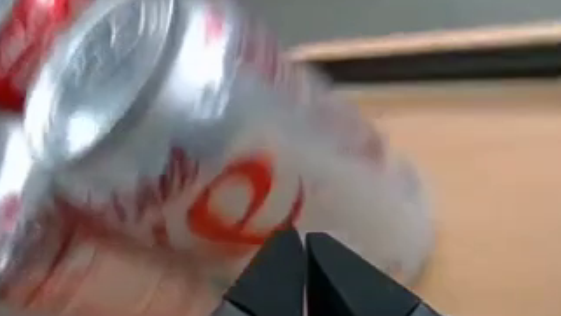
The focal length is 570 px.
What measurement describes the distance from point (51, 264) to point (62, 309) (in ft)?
0.06

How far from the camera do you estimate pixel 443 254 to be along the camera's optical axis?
0.35 metres

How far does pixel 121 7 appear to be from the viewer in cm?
18.0

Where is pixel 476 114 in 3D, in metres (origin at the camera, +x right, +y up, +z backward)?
(0.128, 0.029, -0.377)

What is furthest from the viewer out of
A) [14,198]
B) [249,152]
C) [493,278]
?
[493,278]

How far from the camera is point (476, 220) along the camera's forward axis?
0.35m

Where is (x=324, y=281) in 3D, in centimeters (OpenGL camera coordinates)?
(0.6, -1.8, -8.4)

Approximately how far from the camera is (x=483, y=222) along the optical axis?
0.35 metres

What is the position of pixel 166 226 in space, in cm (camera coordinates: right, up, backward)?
(-3.6, -2.2, -17.9)

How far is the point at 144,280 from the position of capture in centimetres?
18.7

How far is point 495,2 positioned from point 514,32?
1.20m

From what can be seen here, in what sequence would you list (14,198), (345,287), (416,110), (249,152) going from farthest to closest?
1. (416,110)
2. (249,152)
3. (14,198)
4. (345,287)

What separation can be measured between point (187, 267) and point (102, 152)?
2.62 inches

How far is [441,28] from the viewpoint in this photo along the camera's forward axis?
1.54 meters

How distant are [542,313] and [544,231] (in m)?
0.05

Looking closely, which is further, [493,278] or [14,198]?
[493,278]

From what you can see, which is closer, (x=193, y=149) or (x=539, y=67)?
(x=193, y=149)

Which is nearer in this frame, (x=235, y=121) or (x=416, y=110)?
(x=235, y=121)

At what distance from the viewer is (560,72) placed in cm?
35.0

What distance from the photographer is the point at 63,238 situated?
0.548 ft

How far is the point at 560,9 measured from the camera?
1352 millimetres

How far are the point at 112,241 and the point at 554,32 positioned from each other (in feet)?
1.00
